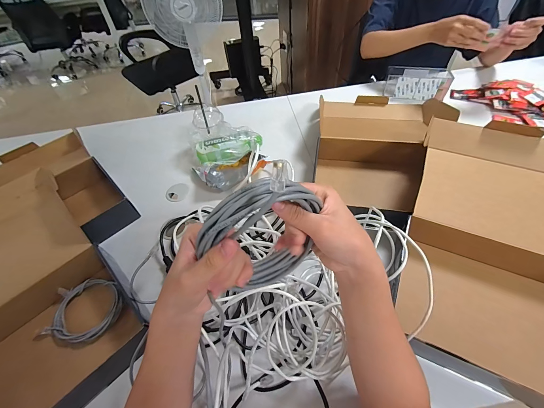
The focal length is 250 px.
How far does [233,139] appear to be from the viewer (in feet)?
2.403

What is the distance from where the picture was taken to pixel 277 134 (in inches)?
31.97

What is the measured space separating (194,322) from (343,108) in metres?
0.848

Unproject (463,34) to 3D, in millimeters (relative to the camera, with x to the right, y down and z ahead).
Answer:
(564, -498, 737)

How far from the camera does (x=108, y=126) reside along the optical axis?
3.035 ft

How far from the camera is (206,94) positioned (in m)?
1.938

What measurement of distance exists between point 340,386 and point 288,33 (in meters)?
2.313

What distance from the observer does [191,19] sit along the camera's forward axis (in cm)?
146.5

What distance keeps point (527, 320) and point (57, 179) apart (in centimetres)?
107.9

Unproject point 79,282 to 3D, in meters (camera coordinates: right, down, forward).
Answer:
(-0.419, 0.171, 0.544)

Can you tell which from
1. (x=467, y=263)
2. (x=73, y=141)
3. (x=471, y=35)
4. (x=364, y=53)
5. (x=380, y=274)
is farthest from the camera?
(x=364, y=53)

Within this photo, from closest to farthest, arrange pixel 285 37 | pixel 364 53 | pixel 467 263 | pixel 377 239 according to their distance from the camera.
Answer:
pixel 377 239 < pixel 467 263 < pixel 364 53 < pixel 285 37

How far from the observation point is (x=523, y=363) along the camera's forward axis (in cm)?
41.2

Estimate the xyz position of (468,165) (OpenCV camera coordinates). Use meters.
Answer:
(0.447, -0.087, 0.570)

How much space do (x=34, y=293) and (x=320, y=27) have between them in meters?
1.787

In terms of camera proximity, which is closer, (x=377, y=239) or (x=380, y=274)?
(x=380, y=274)

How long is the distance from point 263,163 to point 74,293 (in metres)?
0.525

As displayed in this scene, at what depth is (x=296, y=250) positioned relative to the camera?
26.0 centimetres

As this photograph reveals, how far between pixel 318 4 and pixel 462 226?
1.511 meters

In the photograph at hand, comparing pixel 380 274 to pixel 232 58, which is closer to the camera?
pixel 380 274

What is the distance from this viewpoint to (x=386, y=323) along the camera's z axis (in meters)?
0.299

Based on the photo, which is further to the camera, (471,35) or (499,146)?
(471,35)

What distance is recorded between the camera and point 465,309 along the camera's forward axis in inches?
18.88
